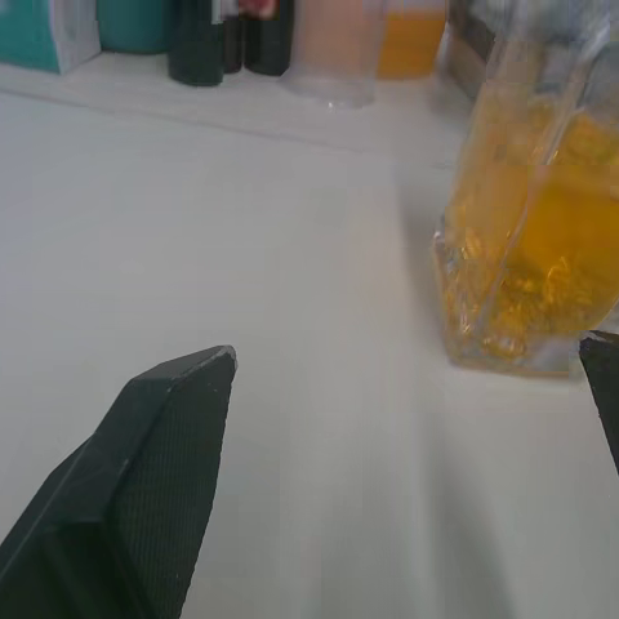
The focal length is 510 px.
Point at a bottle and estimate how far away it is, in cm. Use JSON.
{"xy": [268, 38], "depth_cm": 37.0}
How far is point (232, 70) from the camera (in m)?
0.381
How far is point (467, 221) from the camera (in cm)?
20.6
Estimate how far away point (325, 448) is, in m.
0.153
